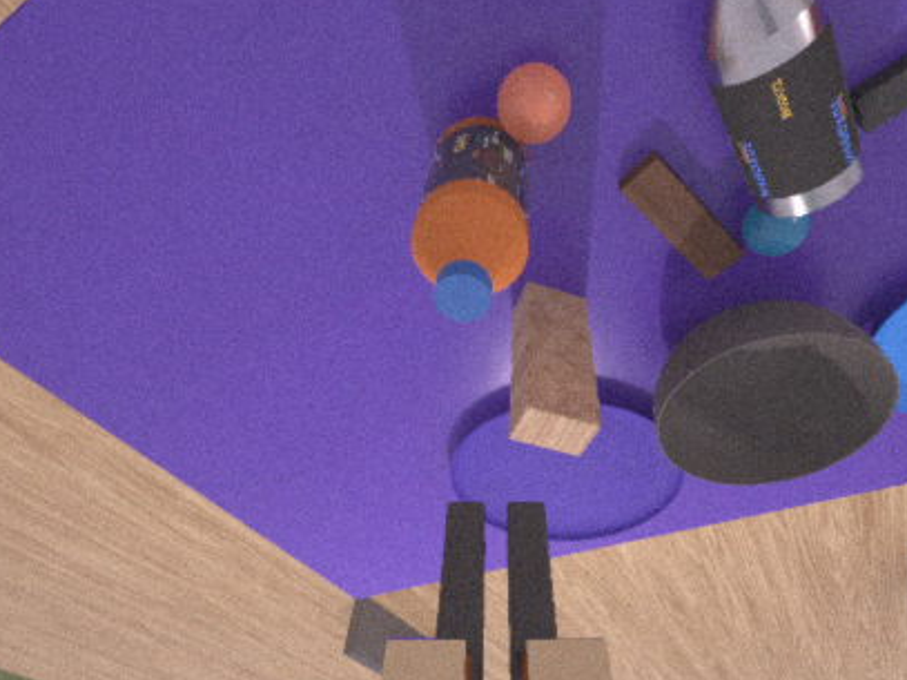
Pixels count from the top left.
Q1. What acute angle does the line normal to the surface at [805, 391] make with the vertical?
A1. 49°.

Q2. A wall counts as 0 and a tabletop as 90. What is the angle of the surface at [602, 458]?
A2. 90°.

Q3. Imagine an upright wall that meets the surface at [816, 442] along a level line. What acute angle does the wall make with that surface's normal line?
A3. 81°.

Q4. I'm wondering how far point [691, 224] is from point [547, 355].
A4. 14 cm.

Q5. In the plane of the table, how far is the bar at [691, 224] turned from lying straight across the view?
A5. 39°.

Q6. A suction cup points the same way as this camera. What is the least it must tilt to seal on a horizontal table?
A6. 41°.

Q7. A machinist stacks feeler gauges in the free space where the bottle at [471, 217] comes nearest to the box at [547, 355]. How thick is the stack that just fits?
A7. 7 cm.

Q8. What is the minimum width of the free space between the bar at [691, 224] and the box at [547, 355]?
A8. 8 cm.

